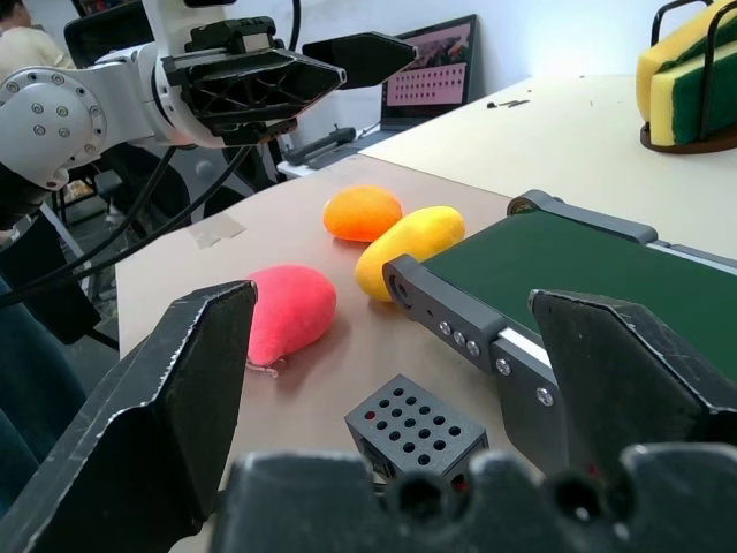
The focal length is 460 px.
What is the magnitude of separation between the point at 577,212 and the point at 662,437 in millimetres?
234

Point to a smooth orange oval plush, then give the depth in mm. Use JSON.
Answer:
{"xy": [361, 211], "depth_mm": 433}

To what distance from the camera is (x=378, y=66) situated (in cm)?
24.3

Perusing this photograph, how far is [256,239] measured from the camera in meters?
0.540

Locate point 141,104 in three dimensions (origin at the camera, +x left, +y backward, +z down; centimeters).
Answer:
(13.0, -26.5, -10.0)

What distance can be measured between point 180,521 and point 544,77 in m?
0.914

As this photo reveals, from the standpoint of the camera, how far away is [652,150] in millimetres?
452

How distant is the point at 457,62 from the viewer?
0.937 m

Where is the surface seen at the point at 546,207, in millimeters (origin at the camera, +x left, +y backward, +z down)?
(-116, -286, -42)

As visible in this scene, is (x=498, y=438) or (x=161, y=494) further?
(x=498, y=438)

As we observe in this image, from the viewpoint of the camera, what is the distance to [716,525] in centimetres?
4.3

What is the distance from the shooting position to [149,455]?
0.198 feet

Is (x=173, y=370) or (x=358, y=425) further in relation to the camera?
(x=358, y=425)

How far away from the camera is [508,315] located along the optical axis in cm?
20.4

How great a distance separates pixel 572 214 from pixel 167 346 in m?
0.260

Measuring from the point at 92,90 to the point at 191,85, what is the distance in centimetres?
8.4

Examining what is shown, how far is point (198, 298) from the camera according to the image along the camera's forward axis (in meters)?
0.079

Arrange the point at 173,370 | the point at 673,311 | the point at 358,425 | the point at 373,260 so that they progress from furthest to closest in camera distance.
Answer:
the point at 373,260 > the point at 358,425 > the point at 673,311 > the point at 173,370
